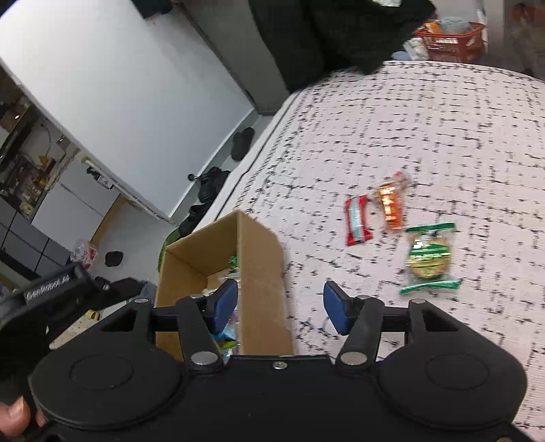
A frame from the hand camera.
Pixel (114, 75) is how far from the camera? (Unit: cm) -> 89.9 cm
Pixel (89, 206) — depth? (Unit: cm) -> 189.6 cm
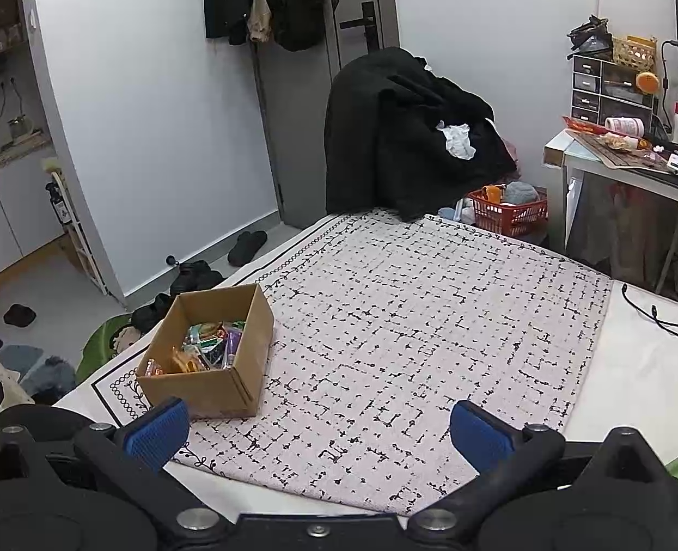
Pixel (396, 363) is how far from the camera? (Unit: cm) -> 57.6 cm
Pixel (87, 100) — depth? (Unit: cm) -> 119.2 cm
